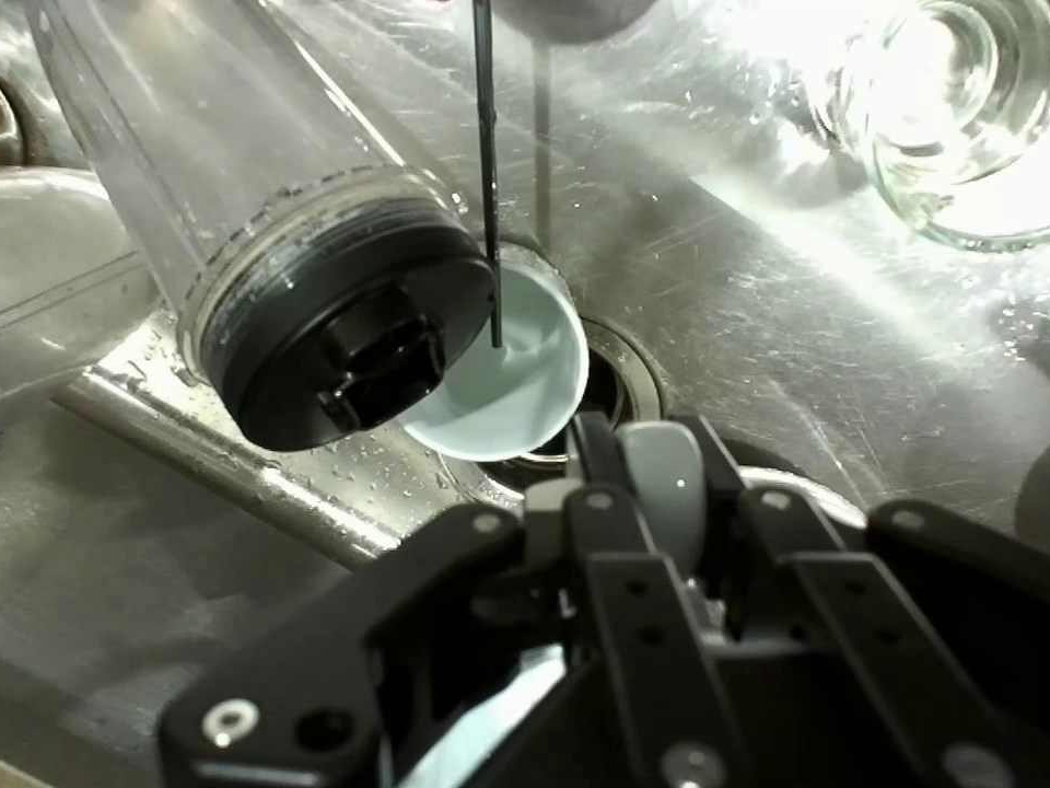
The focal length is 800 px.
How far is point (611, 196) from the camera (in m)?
0.364
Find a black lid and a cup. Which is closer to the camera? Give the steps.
Black lid: at (333, 343), depth ≈ 22.3 cm
Cup: at (502, 403), depth ≈ 37.0 cm
Depths: 22.3 < 37.0
Closer to the camera: black lid
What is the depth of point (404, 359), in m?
0.250
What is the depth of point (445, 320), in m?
0.264
